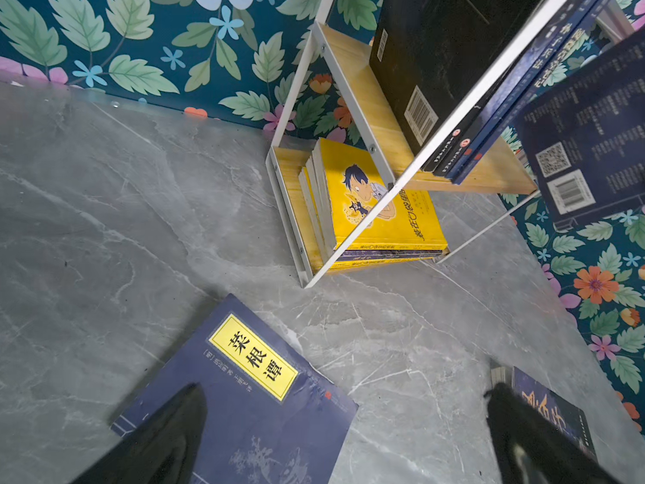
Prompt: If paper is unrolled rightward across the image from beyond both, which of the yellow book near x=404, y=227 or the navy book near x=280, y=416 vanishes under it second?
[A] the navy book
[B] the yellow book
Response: B

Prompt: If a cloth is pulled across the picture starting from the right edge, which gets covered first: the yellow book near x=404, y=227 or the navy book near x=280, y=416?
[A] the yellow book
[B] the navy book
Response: A

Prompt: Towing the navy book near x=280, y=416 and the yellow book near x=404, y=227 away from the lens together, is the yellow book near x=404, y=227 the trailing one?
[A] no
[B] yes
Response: A

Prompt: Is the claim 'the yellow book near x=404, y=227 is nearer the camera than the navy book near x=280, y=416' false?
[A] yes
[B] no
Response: A

